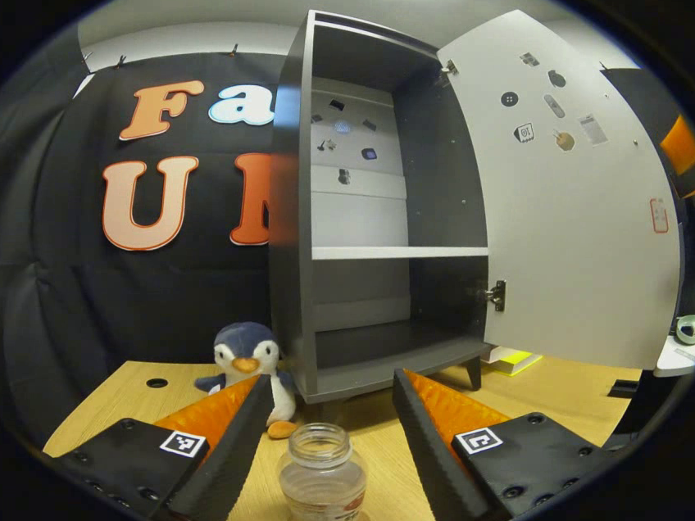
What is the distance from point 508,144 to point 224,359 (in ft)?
1.946

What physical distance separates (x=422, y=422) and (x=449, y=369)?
563 millimetres

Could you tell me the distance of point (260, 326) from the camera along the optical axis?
1.154 feet

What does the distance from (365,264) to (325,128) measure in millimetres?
406

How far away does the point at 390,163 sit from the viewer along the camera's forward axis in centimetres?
65.2

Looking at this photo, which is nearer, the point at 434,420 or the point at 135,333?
the point at 434,420

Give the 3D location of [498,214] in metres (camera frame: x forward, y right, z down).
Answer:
(0.395, 0.264, -0.090)

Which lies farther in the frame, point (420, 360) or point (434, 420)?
point (420, 360)

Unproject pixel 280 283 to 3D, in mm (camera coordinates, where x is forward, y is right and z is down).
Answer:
(405, -106, 41)

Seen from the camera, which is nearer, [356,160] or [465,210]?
[465,210]

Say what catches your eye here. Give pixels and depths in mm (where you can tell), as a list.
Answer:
- grey cabinet (297,229): 276 mm
- wooden table (569,385)
- capless clear bottle (322,485)
- plush penguin (245,360): 307 mm

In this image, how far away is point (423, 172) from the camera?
59.2 cm

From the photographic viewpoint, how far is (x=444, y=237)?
54.3cm

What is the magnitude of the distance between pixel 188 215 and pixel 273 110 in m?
0.478

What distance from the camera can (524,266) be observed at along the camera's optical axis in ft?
1.153

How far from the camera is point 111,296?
0.500 metres

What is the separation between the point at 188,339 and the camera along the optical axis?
22.90 inches

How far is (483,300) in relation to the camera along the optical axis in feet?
1.421
